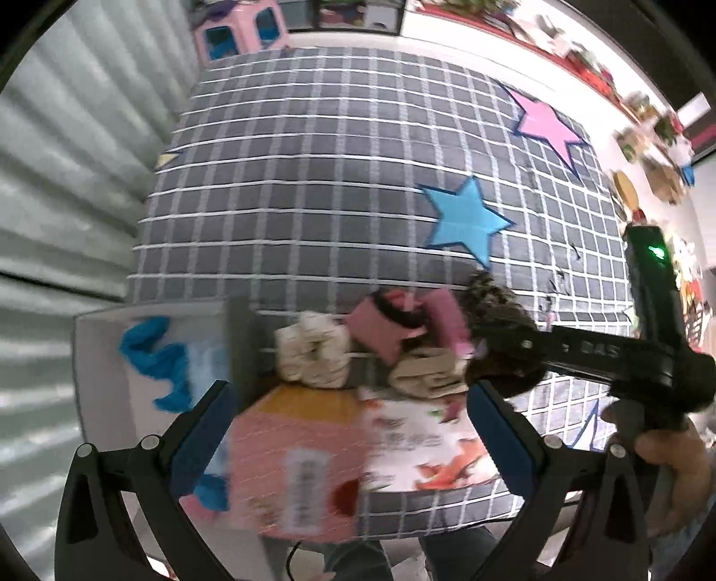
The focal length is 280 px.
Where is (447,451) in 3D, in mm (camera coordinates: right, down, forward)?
(84, 128, 207)

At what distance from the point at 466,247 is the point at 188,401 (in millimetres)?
346

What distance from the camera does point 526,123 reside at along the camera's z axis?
32.5 cm

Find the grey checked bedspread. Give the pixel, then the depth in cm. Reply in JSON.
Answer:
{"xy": [313, 179], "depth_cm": 29.5}

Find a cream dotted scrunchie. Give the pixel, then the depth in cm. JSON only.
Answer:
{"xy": [313, 355], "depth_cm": 24.4}

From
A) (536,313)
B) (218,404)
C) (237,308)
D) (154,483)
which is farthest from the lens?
(536,313)

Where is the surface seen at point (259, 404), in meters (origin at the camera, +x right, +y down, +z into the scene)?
(-0.062, 0.067, 0.169)

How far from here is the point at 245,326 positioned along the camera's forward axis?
0.733 feet

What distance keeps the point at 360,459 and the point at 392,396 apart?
0.106 meters

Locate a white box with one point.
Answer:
[96,371]

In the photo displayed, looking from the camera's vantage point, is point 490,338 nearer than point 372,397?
Yes

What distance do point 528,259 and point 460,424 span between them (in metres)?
0.227

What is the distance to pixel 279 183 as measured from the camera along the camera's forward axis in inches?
11.50

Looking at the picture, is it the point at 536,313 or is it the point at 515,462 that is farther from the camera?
the point at 536,313

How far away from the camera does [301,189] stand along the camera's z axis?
0.293m

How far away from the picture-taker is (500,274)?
0.295 m

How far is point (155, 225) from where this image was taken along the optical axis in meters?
0.278

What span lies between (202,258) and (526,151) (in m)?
0.485

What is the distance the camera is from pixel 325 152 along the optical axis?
299 mm

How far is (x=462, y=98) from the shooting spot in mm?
322
